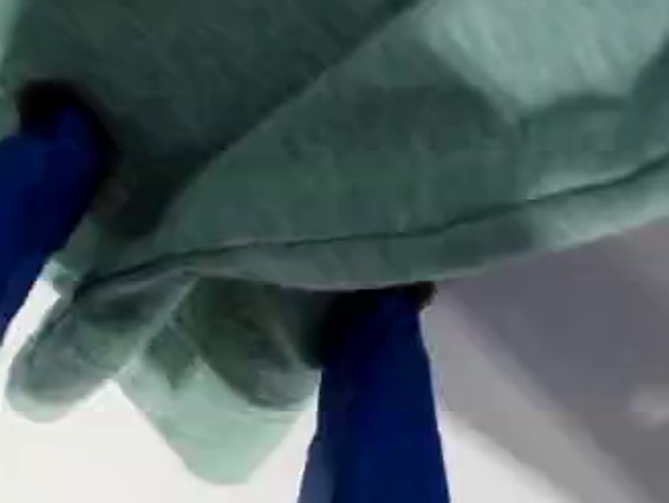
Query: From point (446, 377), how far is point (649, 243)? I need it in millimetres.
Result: 39
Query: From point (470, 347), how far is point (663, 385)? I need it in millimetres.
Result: 27
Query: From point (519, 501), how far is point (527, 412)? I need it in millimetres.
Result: 21
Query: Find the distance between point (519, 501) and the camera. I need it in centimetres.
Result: 16.3
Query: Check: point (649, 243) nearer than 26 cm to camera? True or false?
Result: true
